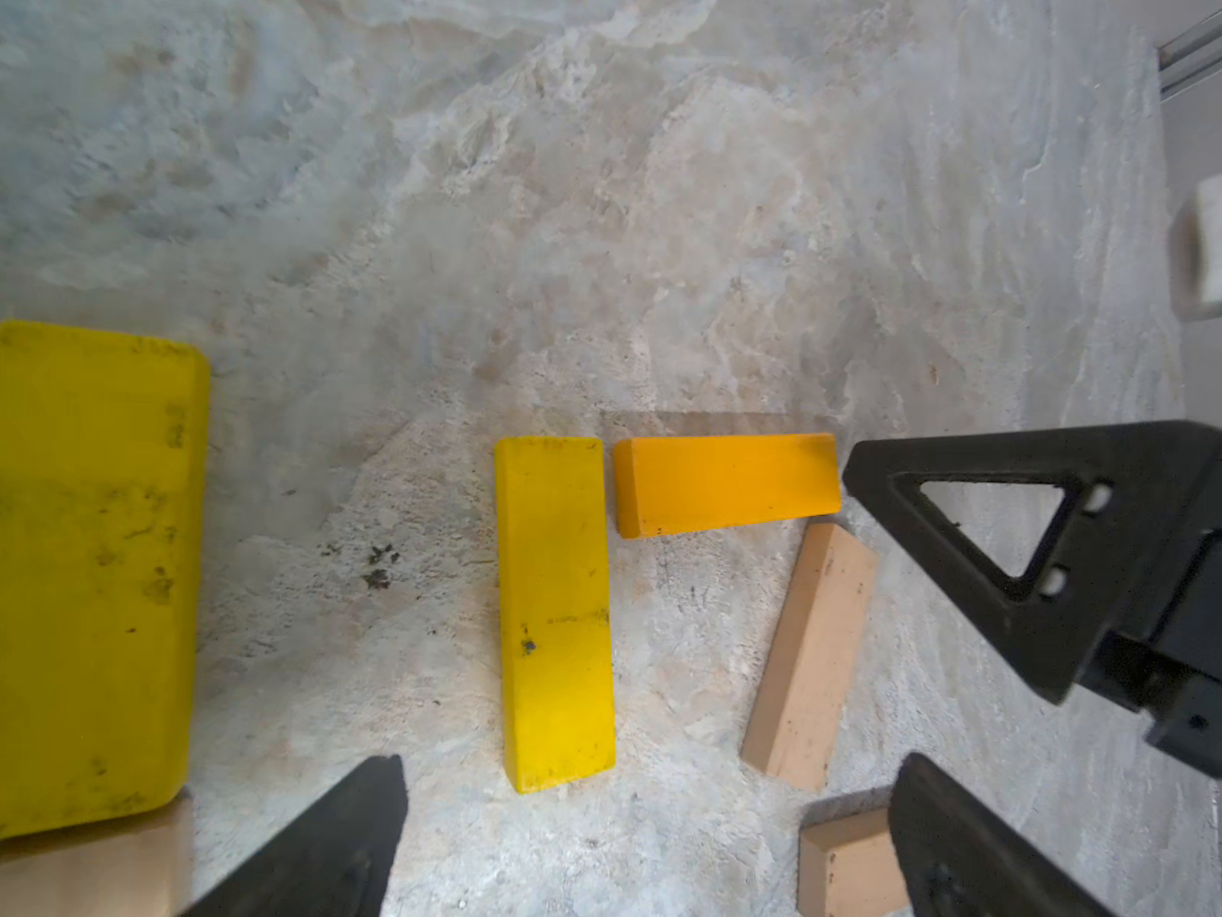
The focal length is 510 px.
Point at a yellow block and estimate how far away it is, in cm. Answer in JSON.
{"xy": [547, 472], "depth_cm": 14.1}
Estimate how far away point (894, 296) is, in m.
0.239
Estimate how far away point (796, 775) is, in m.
0.176
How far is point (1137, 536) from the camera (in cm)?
12.5
